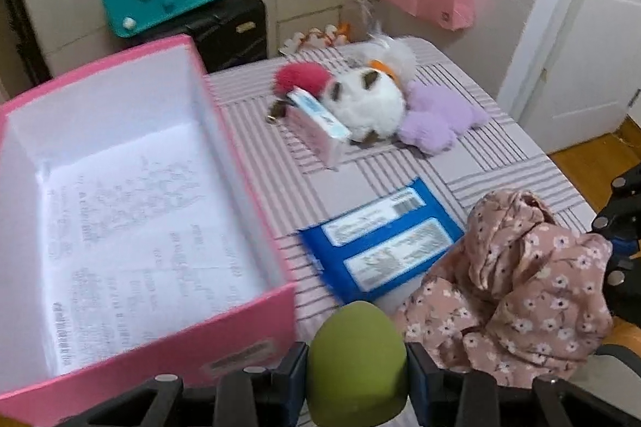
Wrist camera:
Relative to the green sponge located at x=358, y=365, the blue packet located at x=385, y=243 is, in the camera's directions, 0.025 m right, 0.048 m up and 0.198 m forward.
Which way the blue packet moves to reach the floral cloth located at x=513, y=281, left or right in the image: right.
The translation of the pink box located at x=252, y=341 that puts it where the floral cloth located at x=513, y=281 is, in camera coordinates, is 0.119 m right, 0.041 m up and 0.092 m back.
Vertical direction in the photo, the small carton located at x=320, y=126 to the blue packet: down.
In this photo, the way the floral cloth located at x=513, y=281 must go, left or right, to reach the small carton located at x=320, y=126 is left.
the green sponge is the destination; in depth from the camera, the small carton located at x=320, y=126 goes closer
